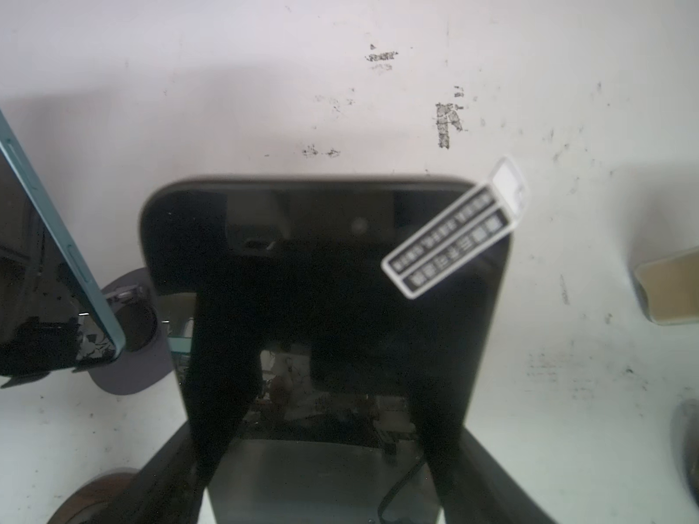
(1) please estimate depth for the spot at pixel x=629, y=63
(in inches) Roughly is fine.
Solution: 12 in
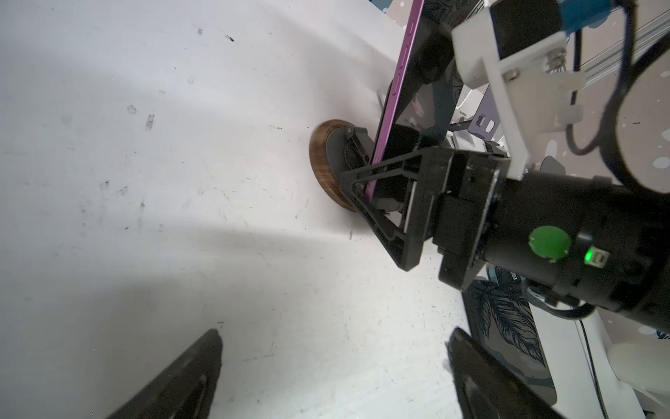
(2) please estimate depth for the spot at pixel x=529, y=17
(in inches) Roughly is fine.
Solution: 4 in
